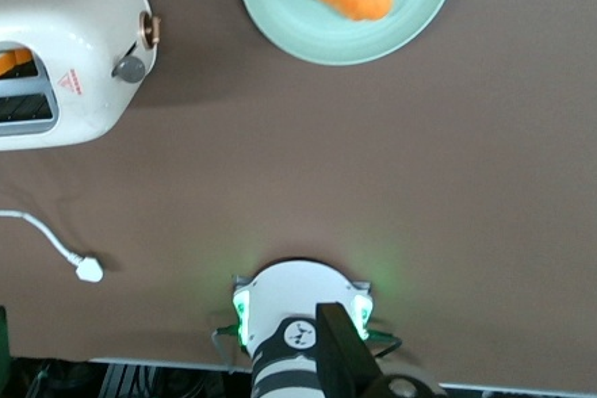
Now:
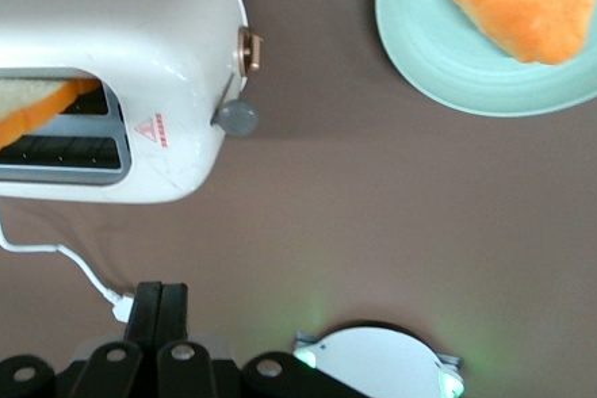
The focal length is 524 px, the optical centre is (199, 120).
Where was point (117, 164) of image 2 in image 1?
[49, 115]
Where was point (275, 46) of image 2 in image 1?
[175, 26]
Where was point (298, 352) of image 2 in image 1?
[237, 293]
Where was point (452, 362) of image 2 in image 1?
[365, 287]
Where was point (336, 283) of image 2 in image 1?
[258, 225]
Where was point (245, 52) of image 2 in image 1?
[147, 30]
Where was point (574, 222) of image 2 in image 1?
[427, 148]
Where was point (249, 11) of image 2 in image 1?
[151, 1]
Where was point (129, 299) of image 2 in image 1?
[90, 260]
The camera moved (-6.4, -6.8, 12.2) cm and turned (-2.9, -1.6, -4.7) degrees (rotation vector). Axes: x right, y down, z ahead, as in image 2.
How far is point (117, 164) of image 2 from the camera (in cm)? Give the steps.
Same point in image 1: (49, 115)
Lens distortion: small
With the camera's turn undone = (49, 115) rotated by (2.9, 1.6, 4.7) degrees = (66, 77)
Disparity in y = 77 − 164 = -87 px
Pixels from centre = 77 − 120 = -43 px
Depth = (focal length × move down − pixels from centre × move ahead) ÷ disparity = (524 × (-6.8) − (-43) × 12.2) ÷ (-87) = (-3563.2 − (-524.6)) ÷ (-87) = -3038.6 ÷ (-87) = 34.9 cm
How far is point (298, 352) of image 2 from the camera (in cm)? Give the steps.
Same point in image 1: (237, 293)
Lens distortion: small
With the camera's turn undone = (237, 293) rotated by (2.9, 1.6, 4.7) degrees = (238, 267)
Disparity in y = 267 − 352 = -85 px
Pixels from centre = 267 − 120 = 147 px
Depth = (focal length × move down − pixels from centre × move ahead) ÷ disparity = (524 × (-6.8) − 147 × 12.2) ÷ (-85) = (-3563.2 − 1793.4) ÷ (-85) = -5356.6 ÷ (-85) = 63.0 cm
